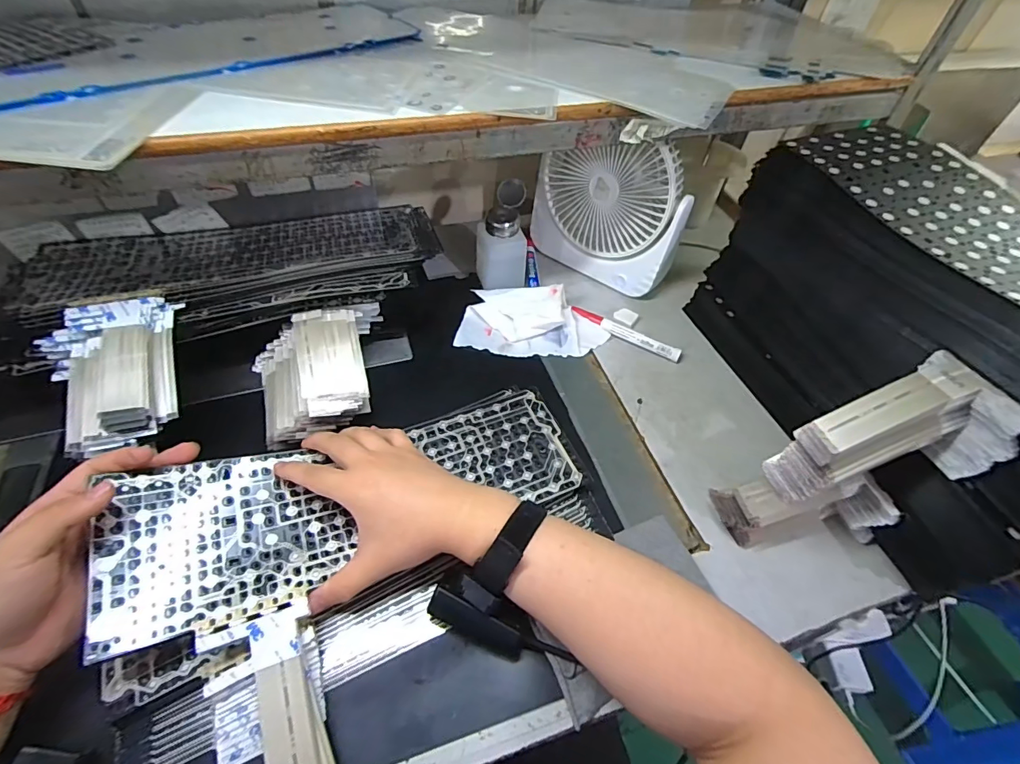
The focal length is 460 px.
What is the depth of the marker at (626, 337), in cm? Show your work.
Edge pixels: (571, 310), (681, 357)
True size across the line of sight ≈ 14.3 cm
Size in pixels = √((681 − 571)² + (357 − 310)²) = 120 px
Depth = focal length × true size / size in pixels = 460 × 14.3 / 120 = 54.8 cm
